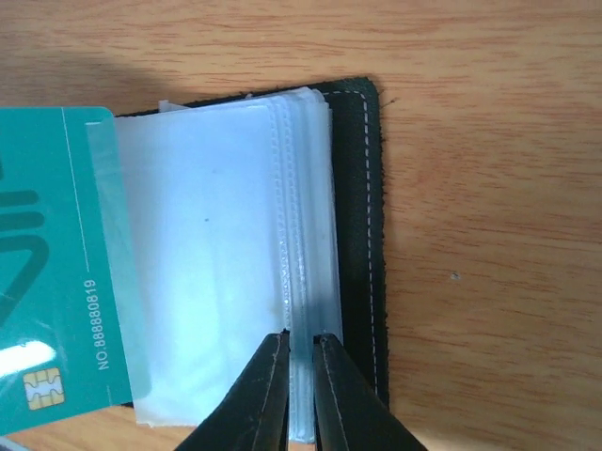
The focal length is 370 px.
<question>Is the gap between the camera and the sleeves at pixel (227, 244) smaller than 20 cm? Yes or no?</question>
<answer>yes</answer>
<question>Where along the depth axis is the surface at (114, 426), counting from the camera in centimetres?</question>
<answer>approximately 14.2 cm</answer>
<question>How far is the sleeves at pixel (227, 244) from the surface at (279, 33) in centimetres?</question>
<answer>approximately 6.1 cm</answer>
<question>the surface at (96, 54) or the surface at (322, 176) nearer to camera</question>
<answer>the surface at (322, 176)</answer>
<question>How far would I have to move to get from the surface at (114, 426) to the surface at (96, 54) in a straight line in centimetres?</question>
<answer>approximately 13.8 cm</answer>
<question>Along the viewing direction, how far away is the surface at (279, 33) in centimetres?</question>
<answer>approximately 10.3 cm</answer>
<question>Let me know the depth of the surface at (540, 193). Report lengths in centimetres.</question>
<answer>approximately 8.6 cm</answer>
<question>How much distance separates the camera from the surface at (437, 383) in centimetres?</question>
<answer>approximately 9.8 cm</answer>
